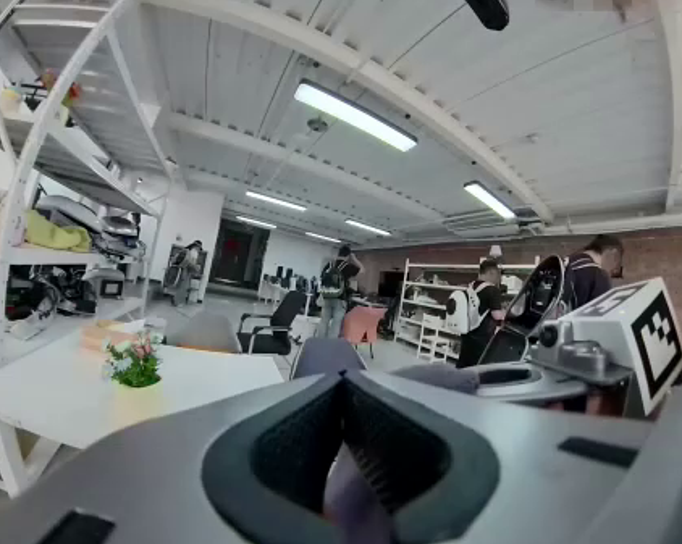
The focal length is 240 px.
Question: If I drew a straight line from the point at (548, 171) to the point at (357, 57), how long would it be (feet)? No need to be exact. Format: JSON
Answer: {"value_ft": 9}

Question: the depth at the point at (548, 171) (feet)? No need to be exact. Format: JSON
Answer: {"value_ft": 8}

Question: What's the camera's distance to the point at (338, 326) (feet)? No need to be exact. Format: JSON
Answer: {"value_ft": 13}

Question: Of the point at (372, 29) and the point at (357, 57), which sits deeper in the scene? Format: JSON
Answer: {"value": "point at (357, 57)"}

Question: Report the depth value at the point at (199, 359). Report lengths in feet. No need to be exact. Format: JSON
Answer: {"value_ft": 3}

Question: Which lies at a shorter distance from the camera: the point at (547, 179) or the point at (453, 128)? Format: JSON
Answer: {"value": "point at (453, 128)"}

